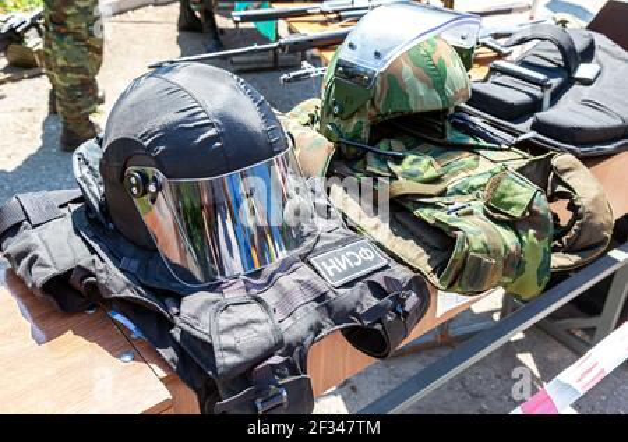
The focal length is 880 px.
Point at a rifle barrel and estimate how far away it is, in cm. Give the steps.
Location: (277, 45)
Edges: (148, 66), (348, 34)
Size in the image = √((348 − 148)² + (66 − 34)²) = 203 px
Actual size ≈ 47.7 cm
Depth = focal length × actual size / size in the image = 880 × 47.7 / 203 = 206.8 cm
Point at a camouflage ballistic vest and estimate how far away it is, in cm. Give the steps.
Location: (466, 208)
Edges: (302, 163), (606, 244)
Size in the image = √((606 − 302)² + (244 − 163)²) = 315 px
Actual size ≈ 49.9 cm
Depth = focal length × actual size / size in the image = 880 × 49.9 / 315 = 139.4 cm
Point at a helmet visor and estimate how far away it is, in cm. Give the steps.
Location: (226, 218)
Edges: (145, 225), (313, 211)
Size in the image = √((313 − 145)² + (225 − 211)²) = 169 px
Actual size ≈ 23.6 cm
Depth = focal length × actual size / size in the image = 880 × 23.6 / 169 = 122.9 cm
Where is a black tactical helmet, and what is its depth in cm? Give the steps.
Location: (198, 172)
Edges: (145, 74), (254, 267)
Size in the image = √((254 − 145)² + (267 − 74)²) = 222 px
Actual size ≈ 30.9 cm
Depth = focal length × actual size / size in the image = 880 × 30.9 / 222 = 122.5 cm
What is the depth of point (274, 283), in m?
1.24
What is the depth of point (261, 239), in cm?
126.0
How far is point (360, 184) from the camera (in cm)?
144.7
